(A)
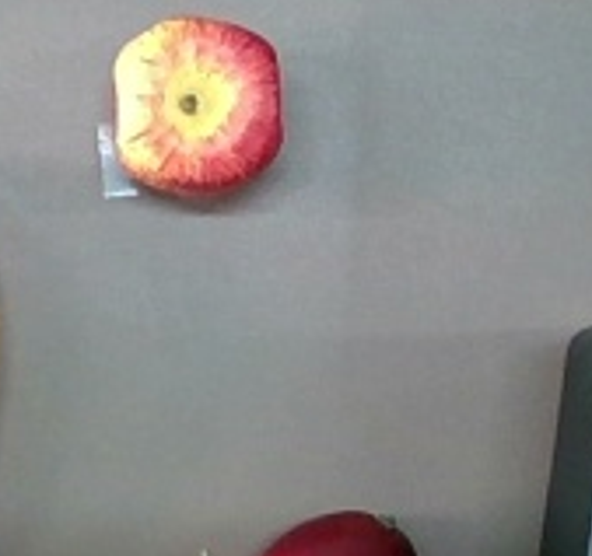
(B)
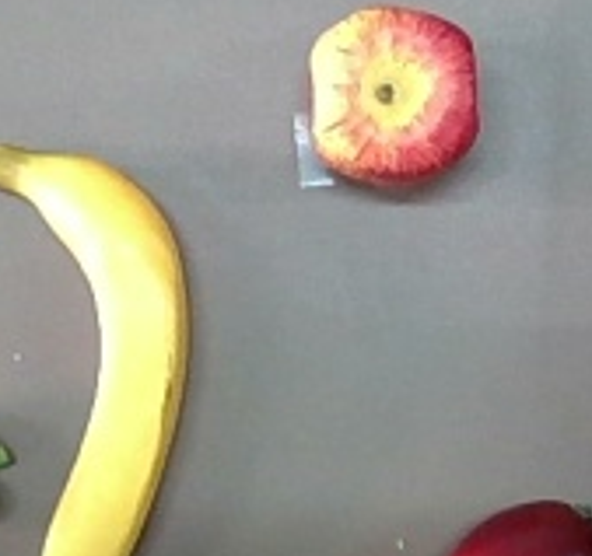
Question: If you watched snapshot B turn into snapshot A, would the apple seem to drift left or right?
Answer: left

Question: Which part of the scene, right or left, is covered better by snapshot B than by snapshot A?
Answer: left

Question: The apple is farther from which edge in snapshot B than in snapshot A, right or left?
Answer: left

